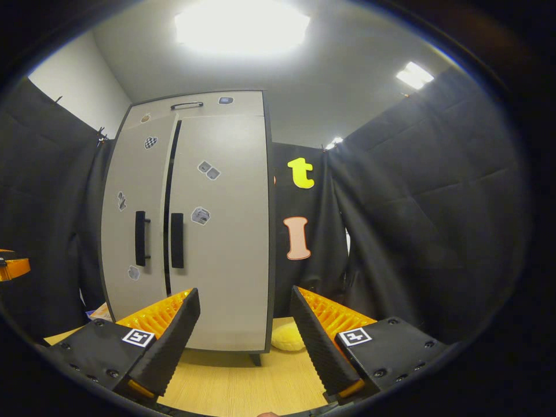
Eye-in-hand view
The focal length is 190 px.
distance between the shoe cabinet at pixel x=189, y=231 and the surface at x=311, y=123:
175 cm
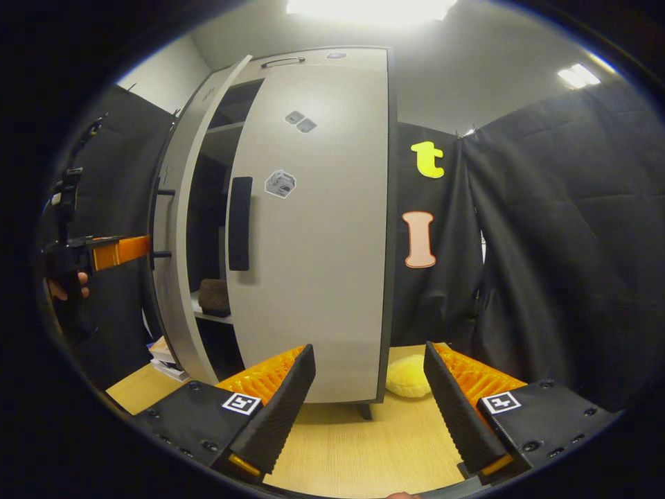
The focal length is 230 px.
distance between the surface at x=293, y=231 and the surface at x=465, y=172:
125 cm
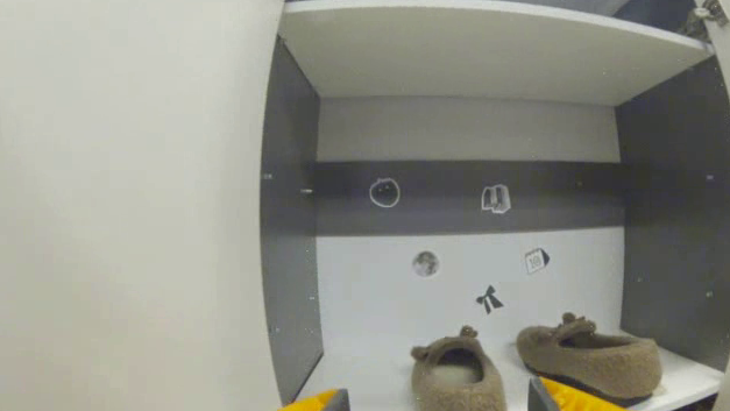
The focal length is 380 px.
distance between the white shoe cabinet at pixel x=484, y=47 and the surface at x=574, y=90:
21 cm
